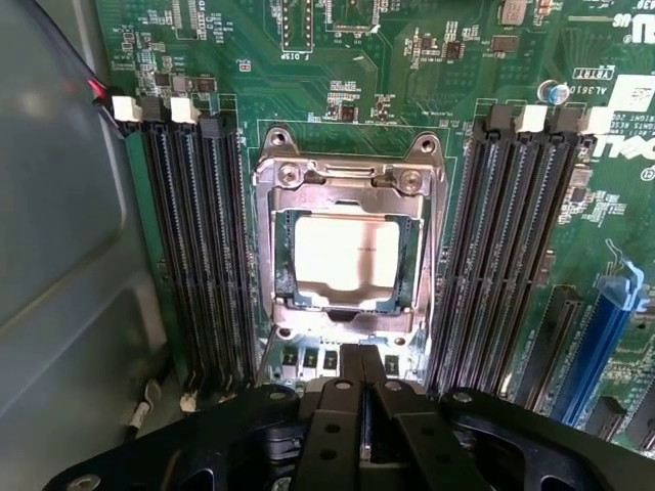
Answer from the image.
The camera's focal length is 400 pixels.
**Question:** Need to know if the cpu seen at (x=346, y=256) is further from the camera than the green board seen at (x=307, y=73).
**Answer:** yes

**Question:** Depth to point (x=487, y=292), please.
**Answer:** I'd estimate 17.5 centimeters.

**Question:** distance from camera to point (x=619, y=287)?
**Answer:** It's roughly 16.1 centimeters from the lens.

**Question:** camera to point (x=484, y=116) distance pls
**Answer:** I'd estimate 14.3 centimeters.

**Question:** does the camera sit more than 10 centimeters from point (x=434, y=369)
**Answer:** yes

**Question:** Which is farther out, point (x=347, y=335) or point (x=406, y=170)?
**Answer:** Looks like point (x=347, y=335).

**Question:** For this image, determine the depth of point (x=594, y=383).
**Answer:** The depth is 18.6 centimeters.

